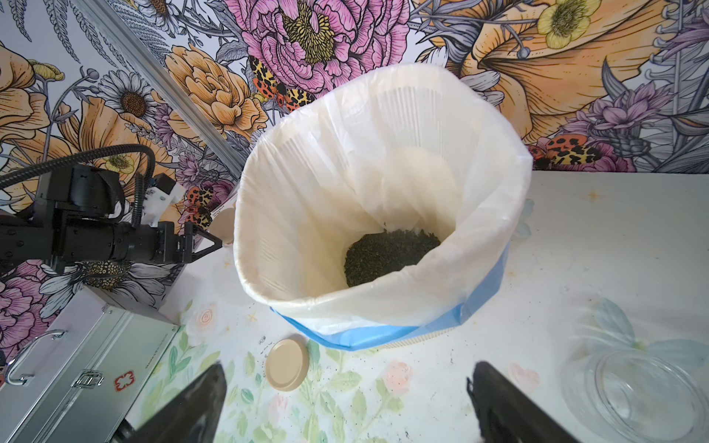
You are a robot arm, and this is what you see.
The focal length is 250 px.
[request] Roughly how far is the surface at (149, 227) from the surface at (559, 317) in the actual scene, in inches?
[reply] 25.4 in.
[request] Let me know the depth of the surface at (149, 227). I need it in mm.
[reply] 398 mm.
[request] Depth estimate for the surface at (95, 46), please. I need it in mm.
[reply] 545 mm.
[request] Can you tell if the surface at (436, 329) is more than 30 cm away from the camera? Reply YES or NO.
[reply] NO.
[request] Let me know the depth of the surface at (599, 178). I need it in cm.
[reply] 44.4 cm.
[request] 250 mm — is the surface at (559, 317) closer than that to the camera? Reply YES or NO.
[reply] NO.
